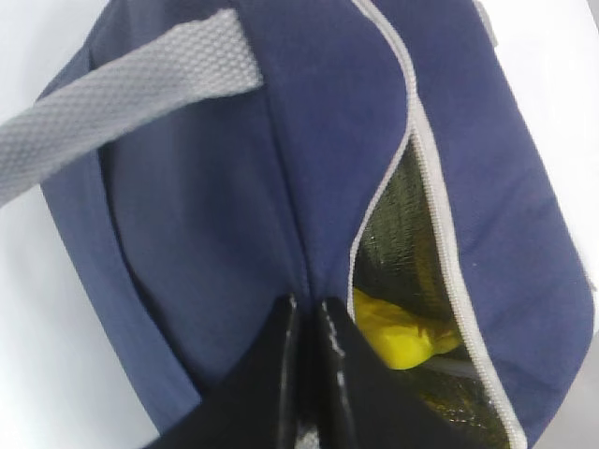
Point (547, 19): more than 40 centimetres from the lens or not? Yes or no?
yes

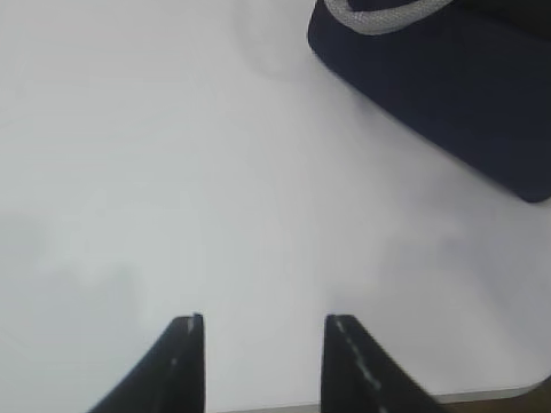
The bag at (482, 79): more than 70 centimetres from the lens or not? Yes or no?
no

